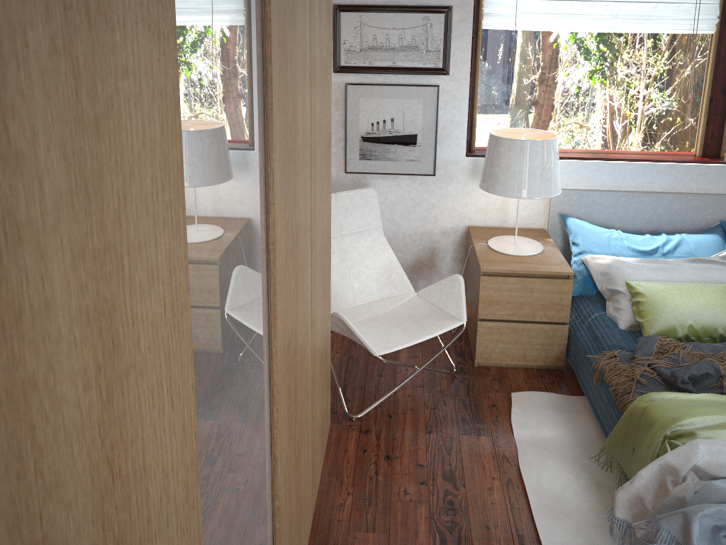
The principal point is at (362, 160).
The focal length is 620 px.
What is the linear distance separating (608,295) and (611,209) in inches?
23.2

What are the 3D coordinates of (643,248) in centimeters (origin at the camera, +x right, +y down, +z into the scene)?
(142, 45, 313)

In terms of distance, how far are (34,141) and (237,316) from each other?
2.00 feet

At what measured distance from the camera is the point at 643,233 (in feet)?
10.8

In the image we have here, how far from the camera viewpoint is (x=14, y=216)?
37 centimetres

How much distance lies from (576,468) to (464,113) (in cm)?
177

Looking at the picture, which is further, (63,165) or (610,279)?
(610,279)

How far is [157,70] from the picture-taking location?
0.57 m

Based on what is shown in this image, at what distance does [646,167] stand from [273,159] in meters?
2.82

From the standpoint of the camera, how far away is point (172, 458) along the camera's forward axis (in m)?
0.64

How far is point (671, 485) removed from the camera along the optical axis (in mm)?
1824

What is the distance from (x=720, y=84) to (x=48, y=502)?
3.71m

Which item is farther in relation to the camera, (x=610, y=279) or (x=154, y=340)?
(x=610, y=279)

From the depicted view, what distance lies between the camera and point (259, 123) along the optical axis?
3.43 feet

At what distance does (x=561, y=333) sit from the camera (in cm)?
293

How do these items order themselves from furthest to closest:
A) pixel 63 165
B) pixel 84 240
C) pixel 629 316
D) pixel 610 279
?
pixel 610 279 → pixel 629 316 → pixel 84 240 → pixel 63 165

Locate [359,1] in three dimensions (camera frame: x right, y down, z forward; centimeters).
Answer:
(-2, -84, 327)

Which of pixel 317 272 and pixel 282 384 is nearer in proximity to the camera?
pixel 282 384

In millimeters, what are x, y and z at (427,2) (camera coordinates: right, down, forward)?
(340, -827, 3246)

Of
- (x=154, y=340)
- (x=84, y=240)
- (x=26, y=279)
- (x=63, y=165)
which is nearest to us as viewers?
(x=26, y=279)

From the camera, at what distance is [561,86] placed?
343 cm

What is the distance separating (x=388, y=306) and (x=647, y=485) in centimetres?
140

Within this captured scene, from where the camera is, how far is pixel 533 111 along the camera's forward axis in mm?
3473
